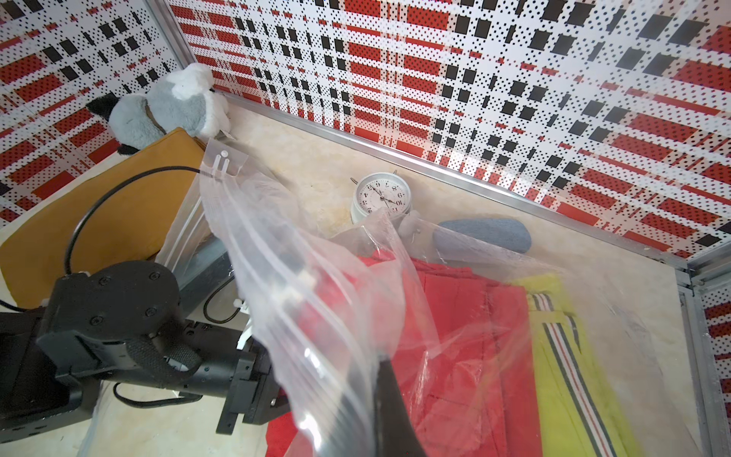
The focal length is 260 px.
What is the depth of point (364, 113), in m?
0.588
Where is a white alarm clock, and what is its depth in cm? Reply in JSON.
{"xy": [382, 191], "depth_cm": 47.3}
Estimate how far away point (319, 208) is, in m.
0.514
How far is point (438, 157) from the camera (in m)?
0.576
